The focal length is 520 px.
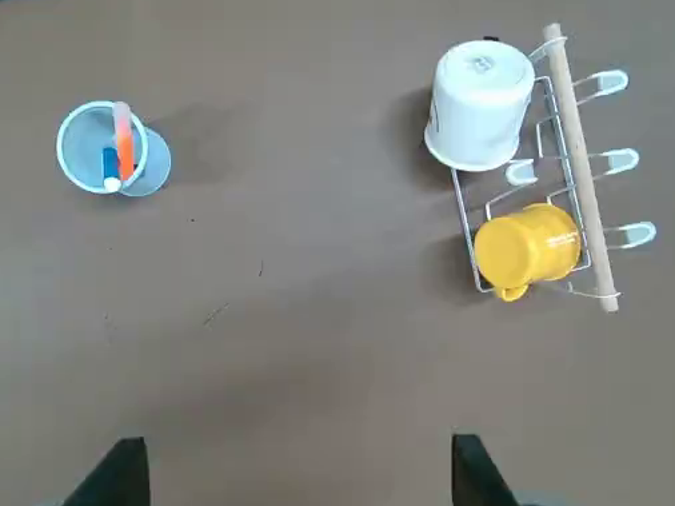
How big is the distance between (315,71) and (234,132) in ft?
0.389

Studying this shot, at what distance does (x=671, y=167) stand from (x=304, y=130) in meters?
0.433

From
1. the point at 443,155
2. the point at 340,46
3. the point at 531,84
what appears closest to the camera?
the point at 531,84

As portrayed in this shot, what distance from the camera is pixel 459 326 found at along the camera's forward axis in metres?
0.614

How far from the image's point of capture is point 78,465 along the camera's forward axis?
61.9 cm

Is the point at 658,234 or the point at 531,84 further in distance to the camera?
the point at 658,234

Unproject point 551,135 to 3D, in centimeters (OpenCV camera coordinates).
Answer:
(24.9, -13.7, 60.3)

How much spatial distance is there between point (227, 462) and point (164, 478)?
8.0 cm

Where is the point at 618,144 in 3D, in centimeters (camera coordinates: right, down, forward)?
(32.9, -12.7, 60.6)

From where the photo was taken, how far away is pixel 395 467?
621 millimetres

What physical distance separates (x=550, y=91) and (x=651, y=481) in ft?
1.588

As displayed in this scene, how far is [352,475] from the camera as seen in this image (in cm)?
62.1

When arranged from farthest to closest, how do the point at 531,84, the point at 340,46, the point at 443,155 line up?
the point at 340,46 > the point at 443,155 > the point at 531,84

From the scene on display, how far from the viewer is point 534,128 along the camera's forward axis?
1.977 ft

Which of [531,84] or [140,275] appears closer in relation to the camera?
[531,84]

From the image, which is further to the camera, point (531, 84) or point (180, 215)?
point (180, 215)

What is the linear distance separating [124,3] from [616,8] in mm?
572

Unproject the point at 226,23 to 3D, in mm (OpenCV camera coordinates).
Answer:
(-129, -267, 598)

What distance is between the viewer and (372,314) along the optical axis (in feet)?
2.011

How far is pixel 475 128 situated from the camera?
46.3cm

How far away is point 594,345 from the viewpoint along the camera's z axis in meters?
0.616

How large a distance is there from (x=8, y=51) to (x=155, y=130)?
7.69 inches

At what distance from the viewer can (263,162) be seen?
60.5 cm
